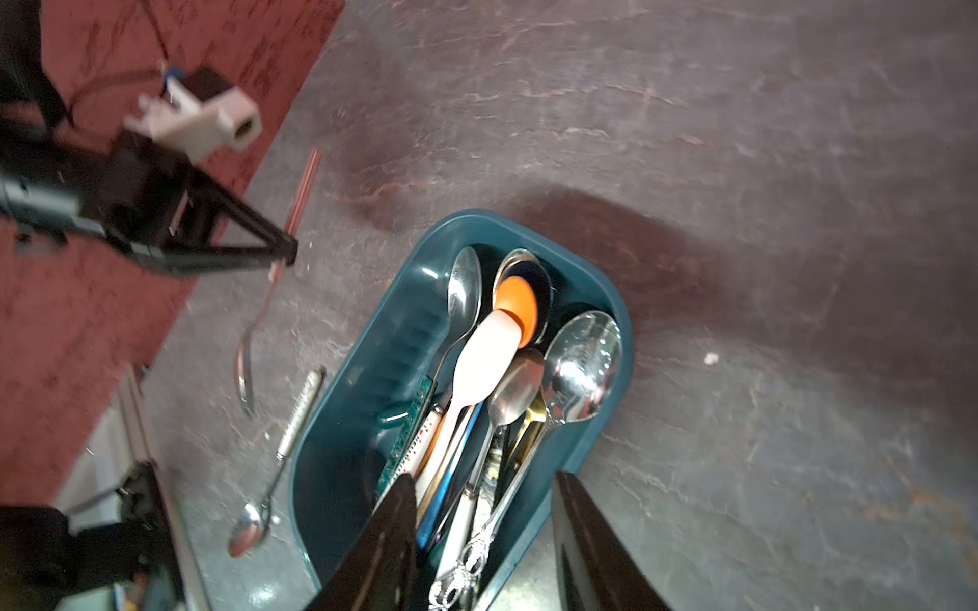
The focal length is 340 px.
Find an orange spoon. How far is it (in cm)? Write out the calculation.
Pixel: (514, 294)
Edge pixels: (503, 281), (534, 332)
Size in the image = sqrt((534 - 503)^2 + (332 - 281)^2) = 60 px
Physical size ≈ 3.8 cm
Distance from the camera = focal length * physical size / size in the image = 340 * 3.8 / 60 = 21.5 cm
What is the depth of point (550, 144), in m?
0.296
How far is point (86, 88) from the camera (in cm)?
43.8
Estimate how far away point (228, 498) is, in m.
0.381
